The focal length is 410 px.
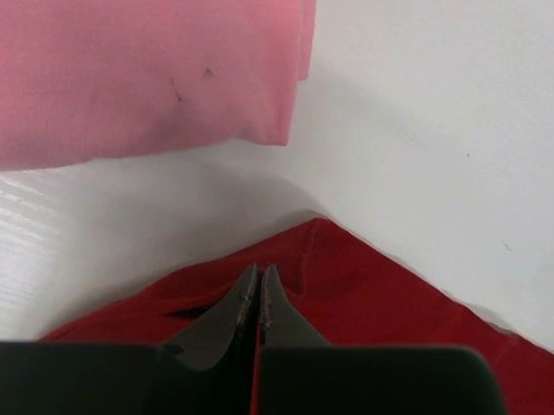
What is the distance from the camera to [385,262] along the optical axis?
228 mm

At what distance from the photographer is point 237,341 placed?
0.270 ft

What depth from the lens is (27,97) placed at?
12.3 centimetres

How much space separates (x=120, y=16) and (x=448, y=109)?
17.2 centimetres

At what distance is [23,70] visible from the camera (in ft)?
0.392

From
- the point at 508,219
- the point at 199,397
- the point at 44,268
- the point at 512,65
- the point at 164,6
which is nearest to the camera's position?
the point at 199,397

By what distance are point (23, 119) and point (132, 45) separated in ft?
0.133

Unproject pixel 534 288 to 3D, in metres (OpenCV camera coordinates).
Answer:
(0.187, 0.059, 0.292)

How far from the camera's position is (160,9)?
0.129 metres

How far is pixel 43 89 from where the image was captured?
0.124 meters

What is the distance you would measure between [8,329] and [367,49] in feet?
0.671

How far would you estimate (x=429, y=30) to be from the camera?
0.207 meters

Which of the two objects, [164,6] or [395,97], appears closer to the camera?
[164,6]

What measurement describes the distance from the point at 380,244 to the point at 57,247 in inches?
6.40

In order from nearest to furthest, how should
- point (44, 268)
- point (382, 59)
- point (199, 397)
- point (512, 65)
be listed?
1. point (199, 397)
2. point (44, 268)
3. point (382, 59)
4. point (512, 65)

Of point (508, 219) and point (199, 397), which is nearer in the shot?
point (199, 397)

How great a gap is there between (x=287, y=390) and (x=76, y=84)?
0.126 metres

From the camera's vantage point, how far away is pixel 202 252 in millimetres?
194

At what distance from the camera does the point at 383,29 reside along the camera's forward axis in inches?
7.81

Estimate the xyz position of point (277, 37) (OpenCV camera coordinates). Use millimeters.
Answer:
(0, -60, 148)

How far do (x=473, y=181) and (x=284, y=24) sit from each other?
6.21 inches

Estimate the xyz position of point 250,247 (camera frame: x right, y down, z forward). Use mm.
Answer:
(-13, 20, 201)

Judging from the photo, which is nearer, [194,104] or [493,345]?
[194,104]
